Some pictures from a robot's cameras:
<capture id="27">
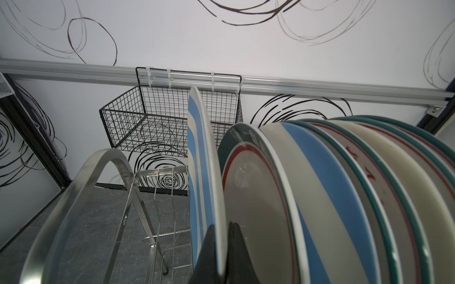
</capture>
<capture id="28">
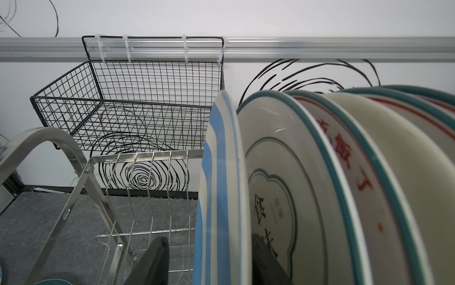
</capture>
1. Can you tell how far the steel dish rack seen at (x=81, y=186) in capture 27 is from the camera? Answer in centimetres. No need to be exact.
13 cm
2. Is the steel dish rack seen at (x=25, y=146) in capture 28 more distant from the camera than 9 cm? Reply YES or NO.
YES
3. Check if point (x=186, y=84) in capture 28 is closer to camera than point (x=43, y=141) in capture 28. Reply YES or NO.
NO
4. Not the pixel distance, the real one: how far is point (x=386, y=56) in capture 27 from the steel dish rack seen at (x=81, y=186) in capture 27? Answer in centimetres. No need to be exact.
60 cm
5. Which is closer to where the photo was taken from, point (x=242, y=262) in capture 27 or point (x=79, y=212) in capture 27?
Point (x=242, y=262) in capture 27
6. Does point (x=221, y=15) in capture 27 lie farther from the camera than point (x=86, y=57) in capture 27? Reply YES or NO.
NO
